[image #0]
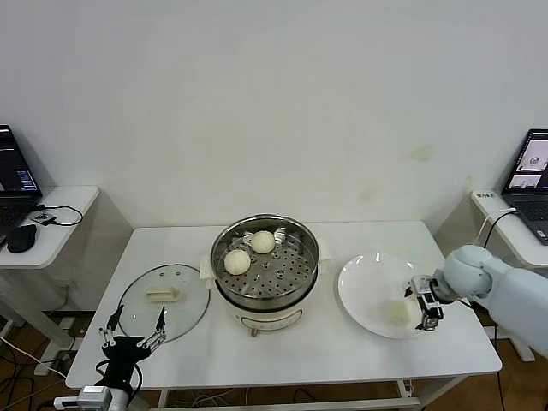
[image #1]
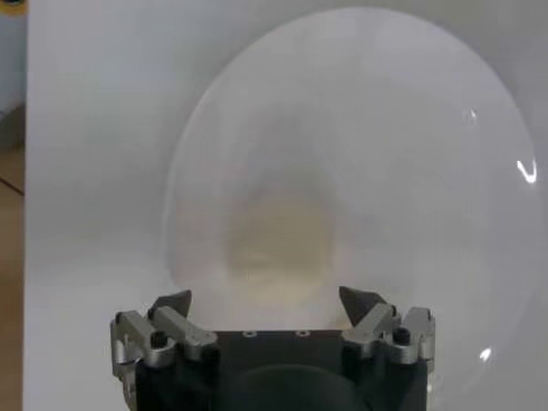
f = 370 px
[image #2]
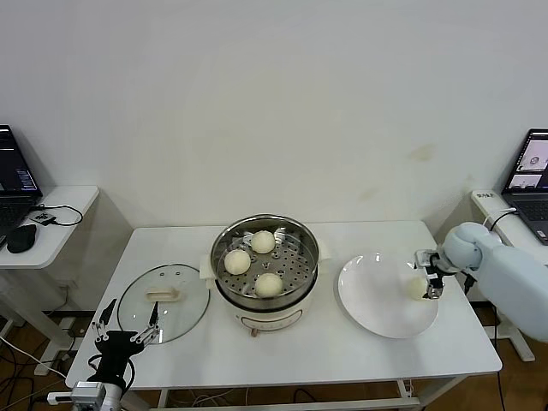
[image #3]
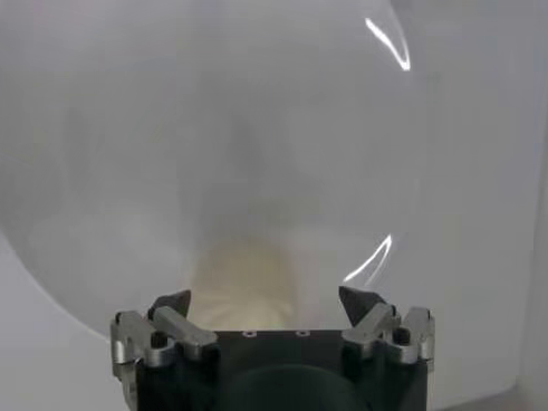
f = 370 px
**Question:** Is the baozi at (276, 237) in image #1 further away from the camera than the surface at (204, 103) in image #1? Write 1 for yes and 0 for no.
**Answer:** 1

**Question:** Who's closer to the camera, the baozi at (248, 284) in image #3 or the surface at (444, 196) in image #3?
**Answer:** Comparing the baozi at (248, 284) in image #3 and the surface at (444, 196) in image #3, the smaller distance from the camera belongs to the baozi at (248, 284) in image #3.

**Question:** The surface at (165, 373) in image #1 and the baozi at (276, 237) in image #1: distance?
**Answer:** The real-world distance between the surface at (165, 373) in image #1 and the baozi at (276, 237) in image #1 is approximately 0.154 metres.

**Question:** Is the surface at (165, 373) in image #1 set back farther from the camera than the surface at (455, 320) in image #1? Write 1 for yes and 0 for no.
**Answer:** 0

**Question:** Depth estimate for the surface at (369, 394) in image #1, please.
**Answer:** The surface at (369, 394) in image #1 sits 0.132 metres from the camera.

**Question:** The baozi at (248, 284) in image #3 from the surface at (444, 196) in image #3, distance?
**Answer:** Straight-line distance, the baozi at (248, 284) in image #3 to the surface at (444, 196) in image #3: 0.206 metres.

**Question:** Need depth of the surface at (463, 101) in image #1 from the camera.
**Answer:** The surface at (463, 101) in image #1 has a depth from the camera of 0.304 metres.

